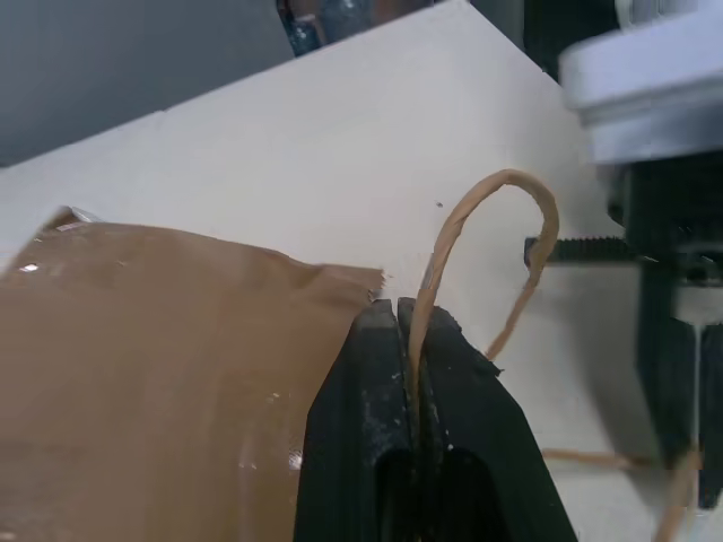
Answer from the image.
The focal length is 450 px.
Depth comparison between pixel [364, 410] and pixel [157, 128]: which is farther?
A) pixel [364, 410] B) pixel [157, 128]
B

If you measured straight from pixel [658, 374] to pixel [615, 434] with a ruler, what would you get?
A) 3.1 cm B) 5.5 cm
A

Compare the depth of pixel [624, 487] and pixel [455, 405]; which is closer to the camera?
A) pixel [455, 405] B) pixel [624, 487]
A

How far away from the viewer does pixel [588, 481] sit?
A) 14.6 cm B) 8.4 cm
A

